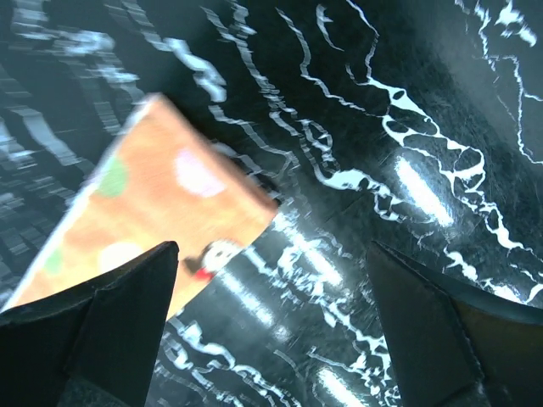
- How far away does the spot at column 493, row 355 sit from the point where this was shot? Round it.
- 6 cm
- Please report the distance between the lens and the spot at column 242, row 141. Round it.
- 24 cm
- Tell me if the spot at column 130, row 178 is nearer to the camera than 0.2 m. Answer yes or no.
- no
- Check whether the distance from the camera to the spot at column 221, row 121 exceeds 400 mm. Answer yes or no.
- no
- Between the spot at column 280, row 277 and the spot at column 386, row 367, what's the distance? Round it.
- 13 cm
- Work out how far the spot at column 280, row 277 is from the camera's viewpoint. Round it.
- 28 cm
